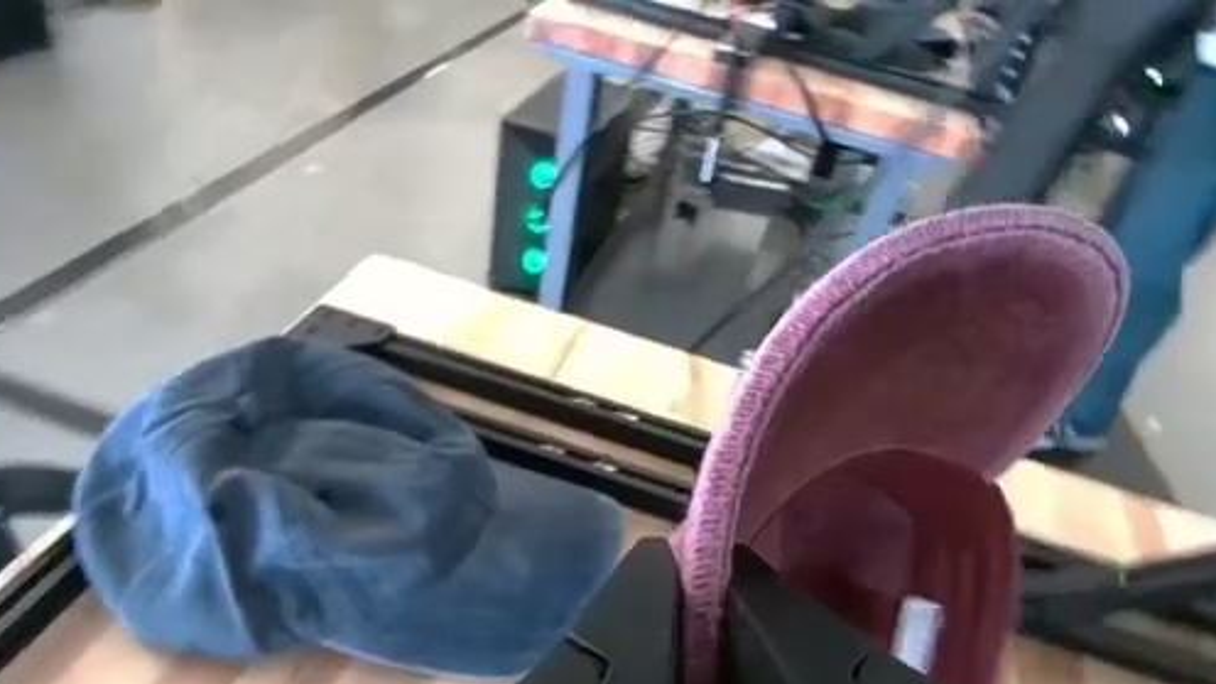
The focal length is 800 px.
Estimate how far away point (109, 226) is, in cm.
220.3
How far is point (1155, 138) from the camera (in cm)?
157.2
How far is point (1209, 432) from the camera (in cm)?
234.0
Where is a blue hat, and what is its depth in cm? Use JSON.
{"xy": [317, 501], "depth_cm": 38.4}
